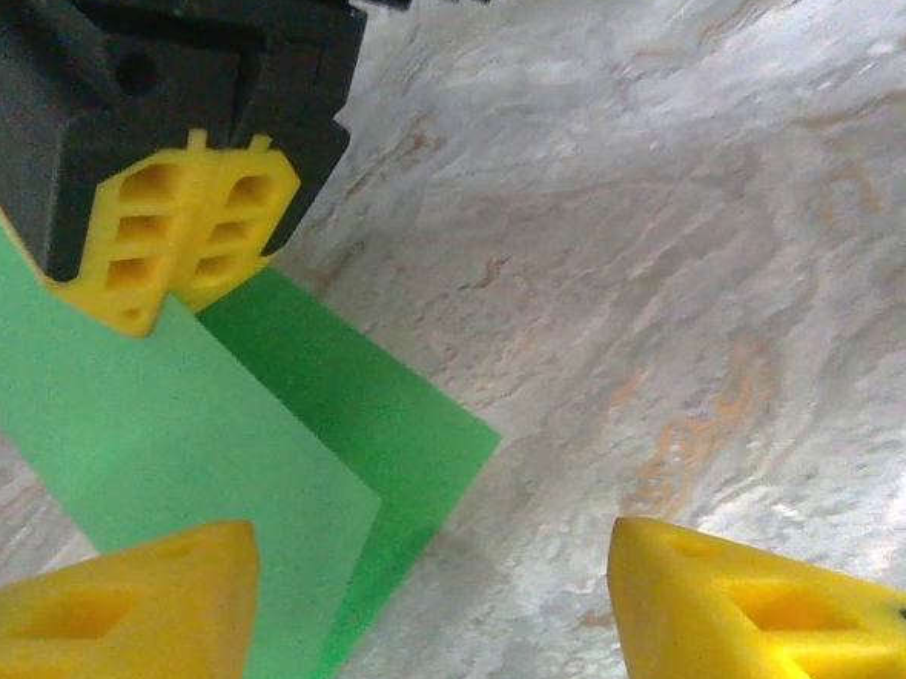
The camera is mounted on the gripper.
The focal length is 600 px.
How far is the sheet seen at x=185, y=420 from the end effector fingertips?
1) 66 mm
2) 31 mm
1
